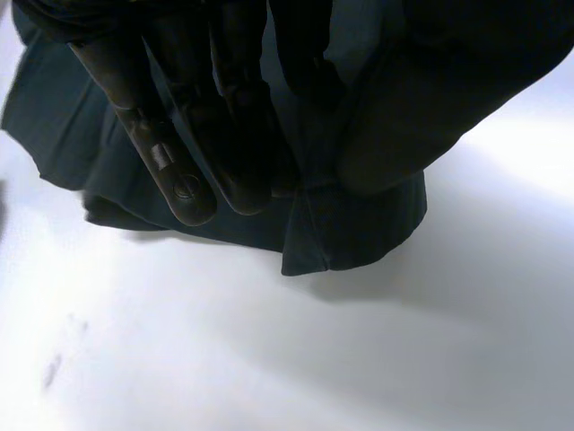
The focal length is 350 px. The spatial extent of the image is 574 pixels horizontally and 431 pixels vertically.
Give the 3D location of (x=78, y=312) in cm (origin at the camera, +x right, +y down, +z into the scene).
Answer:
(-17.6, 7.9, 29.4)

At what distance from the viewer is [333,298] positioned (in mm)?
240

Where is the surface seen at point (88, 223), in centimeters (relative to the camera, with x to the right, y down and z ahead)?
(-18.3, 0.4, 32.1)

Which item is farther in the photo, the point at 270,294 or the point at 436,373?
the point at 270,294

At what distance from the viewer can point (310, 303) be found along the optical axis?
24.3cm

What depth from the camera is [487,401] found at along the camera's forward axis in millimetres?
199

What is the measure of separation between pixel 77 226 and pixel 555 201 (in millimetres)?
382

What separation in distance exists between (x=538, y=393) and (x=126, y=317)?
282 millimetres

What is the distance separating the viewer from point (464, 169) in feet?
0.80

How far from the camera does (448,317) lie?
0.22 metres

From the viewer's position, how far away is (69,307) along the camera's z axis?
29.8 cm

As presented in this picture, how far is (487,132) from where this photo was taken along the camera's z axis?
0.25m

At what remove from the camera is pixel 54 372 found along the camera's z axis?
0.28 meters

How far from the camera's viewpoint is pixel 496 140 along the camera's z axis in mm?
244

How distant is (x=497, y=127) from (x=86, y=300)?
34.8 centimetres

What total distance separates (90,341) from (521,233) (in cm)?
32.7

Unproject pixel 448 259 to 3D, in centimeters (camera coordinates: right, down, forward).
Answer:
(10.5, 2.7, 22.9)

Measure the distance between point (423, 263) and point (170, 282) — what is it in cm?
18.9

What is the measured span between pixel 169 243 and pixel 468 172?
23.3cm

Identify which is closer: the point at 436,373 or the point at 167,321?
the point at 436,373
